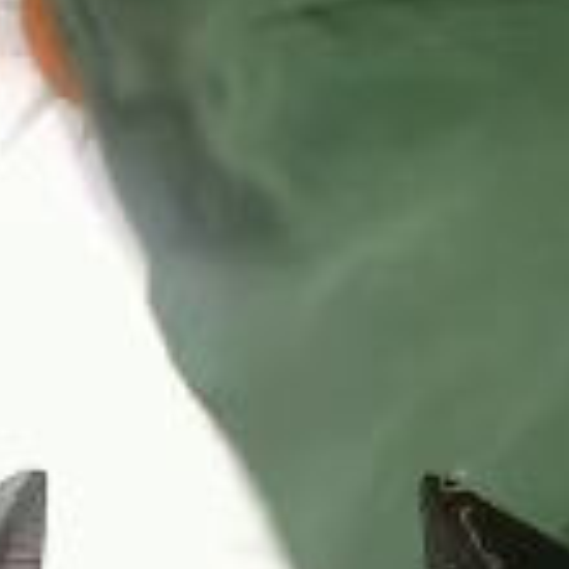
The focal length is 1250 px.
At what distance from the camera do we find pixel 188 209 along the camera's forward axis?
0.631 feet

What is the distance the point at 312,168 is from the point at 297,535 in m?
0.093

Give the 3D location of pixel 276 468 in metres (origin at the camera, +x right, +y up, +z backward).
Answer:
(-0.002, -0.036, -0.243)

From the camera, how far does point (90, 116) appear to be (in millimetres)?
172

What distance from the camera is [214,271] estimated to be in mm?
202

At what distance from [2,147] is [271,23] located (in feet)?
0.141

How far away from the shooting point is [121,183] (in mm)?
182

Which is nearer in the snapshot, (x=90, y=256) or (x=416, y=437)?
(x=90, y=256)

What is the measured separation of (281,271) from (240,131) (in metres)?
0.029

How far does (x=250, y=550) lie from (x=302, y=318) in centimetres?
6.1

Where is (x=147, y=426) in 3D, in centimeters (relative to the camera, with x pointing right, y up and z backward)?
(-2.4, -2.5, -21.5)

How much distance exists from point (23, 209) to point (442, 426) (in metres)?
0.123

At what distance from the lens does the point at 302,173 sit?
0.200m

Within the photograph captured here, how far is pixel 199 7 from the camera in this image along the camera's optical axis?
0.556 ft

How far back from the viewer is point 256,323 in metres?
0.213

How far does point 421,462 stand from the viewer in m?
0.271

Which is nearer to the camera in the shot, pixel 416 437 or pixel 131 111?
pixel 131 111

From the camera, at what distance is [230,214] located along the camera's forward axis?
196 millimetres

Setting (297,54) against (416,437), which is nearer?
(297,54)

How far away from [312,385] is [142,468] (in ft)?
0.119

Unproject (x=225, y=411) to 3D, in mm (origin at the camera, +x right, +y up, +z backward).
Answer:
(-11, -23, -224)
